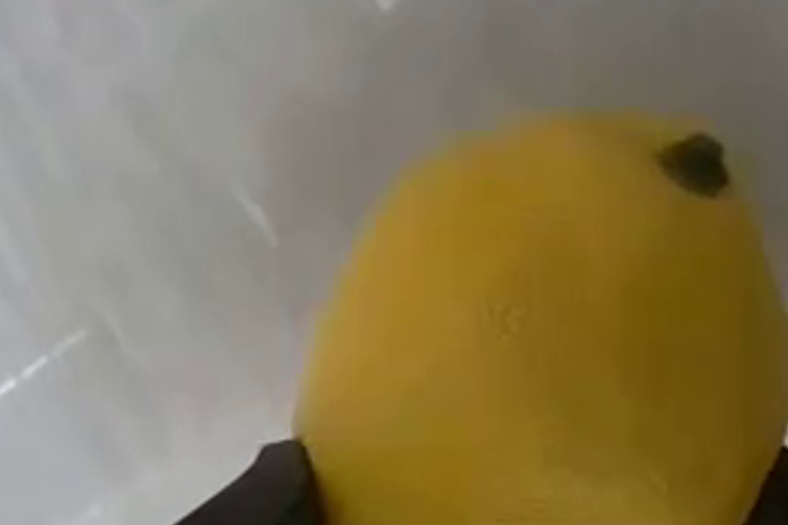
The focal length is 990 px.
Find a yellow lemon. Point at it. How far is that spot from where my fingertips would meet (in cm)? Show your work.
Where the fingertips would meet: pixel (524, 494), depth ≈ 11.0 cm
Yellow lemon: pixel (553, 402), depth ≈ 8.6 cm
Forward = object depth − fingertip depth = 8.6 − 11.0 = -2.4 cm
Right of the fingertips ≈ 0.0 cm
Down from the fingertips ≈ -1.2 cm
Total distance = √(forward² + right² + down²) = √((-2.4)² + 0.0² + (-1.2)²) = 2.7 cm
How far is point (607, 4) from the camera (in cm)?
11.8
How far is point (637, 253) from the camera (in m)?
0.086
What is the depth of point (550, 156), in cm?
9.2
